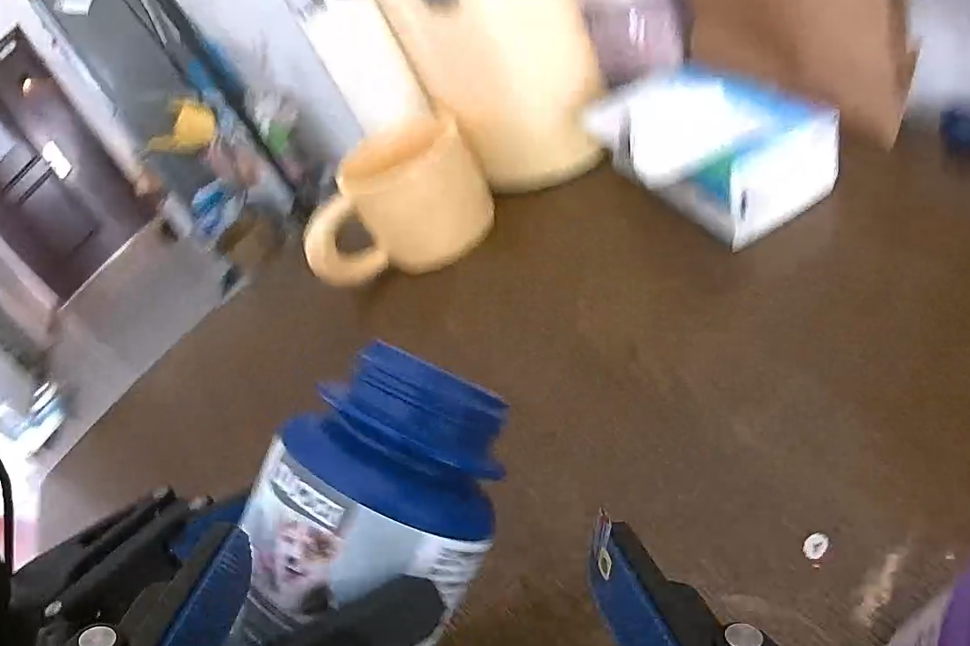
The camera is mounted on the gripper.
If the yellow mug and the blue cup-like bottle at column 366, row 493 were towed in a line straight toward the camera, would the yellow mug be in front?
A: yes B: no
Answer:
B
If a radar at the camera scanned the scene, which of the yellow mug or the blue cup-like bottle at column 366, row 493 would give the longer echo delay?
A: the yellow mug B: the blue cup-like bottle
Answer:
A
